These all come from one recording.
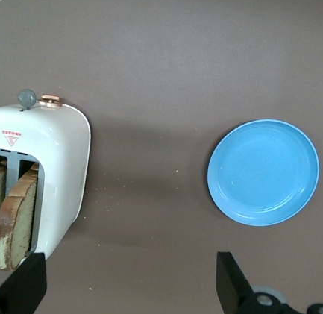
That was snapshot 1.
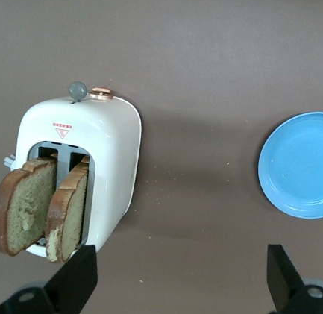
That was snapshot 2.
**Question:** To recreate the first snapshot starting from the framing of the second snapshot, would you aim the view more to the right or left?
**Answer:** Right.

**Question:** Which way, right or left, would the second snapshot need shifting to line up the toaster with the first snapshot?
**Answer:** Left.

